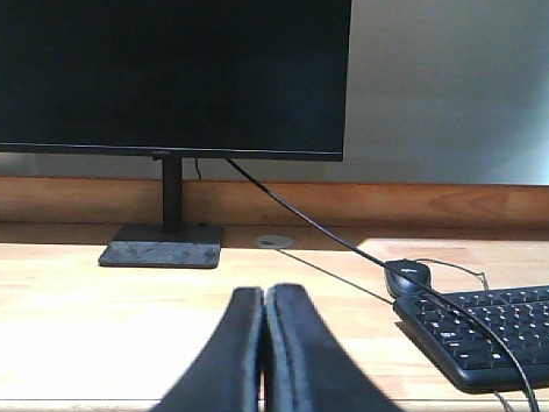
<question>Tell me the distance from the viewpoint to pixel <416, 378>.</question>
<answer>58.8 centimetres.</answer>
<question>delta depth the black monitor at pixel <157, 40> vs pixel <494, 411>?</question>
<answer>24.7 centimetres.</answer>
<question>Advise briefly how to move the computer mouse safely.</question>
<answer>Grip its sides gently, minding the cables.</answer>
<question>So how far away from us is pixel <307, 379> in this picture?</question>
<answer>8.2 centimetres.</answer>
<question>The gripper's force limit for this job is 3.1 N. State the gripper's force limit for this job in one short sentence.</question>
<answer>The gripper's force limit is 3.1 N.</answer>
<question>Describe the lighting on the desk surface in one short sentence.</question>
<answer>The desk is brightly lit, with its left side looking washed out.</answer>
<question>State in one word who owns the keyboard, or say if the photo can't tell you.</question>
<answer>Unknown</answer>
